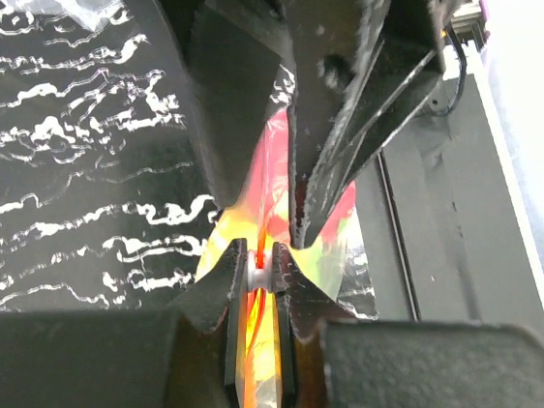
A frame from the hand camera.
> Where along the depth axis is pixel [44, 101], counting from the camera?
468 millimetres
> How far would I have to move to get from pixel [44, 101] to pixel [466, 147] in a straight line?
506 millimetres
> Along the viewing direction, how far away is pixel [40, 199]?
447 millimetres
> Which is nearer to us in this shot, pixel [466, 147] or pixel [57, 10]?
pixel [466, 147]
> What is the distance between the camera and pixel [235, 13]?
113 millimetres
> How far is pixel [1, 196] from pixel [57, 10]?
252 millimetres
